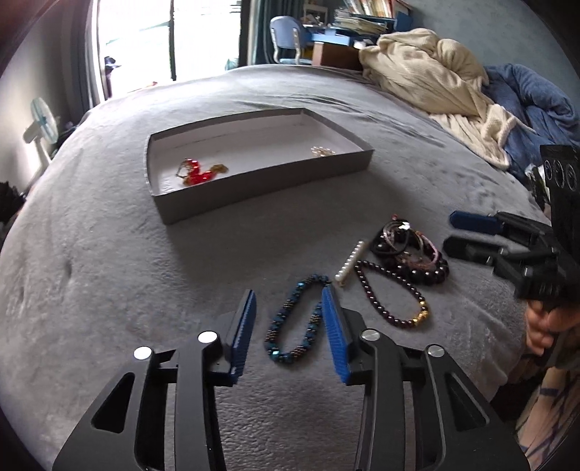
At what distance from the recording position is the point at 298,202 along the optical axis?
242mm

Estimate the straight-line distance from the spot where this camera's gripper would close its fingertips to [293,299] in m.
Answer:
0.030

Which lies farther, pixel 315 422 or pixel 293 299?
pixel 293 299

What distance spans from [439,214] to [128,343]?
14.75 inches

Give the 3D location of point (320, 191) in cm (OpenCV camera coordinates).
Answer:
(3.6, -5.7, 26.0)

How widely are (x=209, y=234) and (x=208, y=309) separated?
76 mm

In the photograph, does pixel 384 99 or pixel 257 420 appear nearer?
pixel 257 420

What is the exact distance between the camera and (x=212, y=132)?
0.330m

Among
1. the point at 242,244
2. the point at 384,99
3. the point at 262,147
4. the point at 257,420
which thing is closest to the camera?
the point at 257,420

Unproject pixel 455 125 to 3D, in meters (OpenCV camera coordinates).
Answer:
(0.690, -0.478, 0.652)

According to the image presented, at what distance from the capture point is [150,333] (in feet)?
0.416

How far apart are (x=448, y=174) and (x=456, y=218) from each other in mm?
286

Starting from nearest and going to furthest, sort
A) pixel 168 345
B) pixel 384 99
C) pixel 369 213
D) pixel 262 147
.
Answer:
pixel 168 345 → pixel 369 213 → pixel 262 147 → pixel 384 99

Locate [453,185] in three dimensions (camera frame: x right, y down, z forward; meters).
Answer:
(0.315, -0.104, 0.337)

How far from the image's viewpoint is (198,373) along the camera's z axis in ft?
0.187

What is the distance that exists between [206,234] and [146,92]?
0.873m

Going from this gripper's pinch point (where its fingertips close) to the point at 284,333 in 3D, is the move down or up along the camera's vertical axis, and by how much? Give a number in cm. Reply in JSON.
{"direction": "down", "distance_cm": 2.9}

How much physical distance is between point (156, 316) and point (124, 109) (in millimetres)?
754

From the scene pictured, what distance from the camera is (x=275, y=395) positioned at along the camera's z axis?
0.108 meters

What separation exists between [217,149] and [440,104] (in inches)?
39.26

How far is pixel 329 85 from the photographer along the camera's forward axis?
2.515ft

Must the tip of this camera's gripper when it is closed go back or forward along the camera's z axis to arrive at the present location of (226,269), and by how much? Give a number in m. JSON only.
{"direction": "forward", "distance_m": 0.044}

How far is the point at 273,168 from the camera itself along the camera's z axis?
0.221m

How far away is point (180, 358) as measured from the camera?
0.062m

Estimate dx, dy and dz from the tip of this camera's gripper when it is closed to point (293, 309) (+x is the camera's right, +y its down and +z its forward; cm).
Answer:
(0.3, 1.6, 2.6)

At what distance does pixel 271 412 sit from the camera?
100mm

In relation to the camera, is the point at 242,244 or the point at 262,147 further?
the point at 262,147
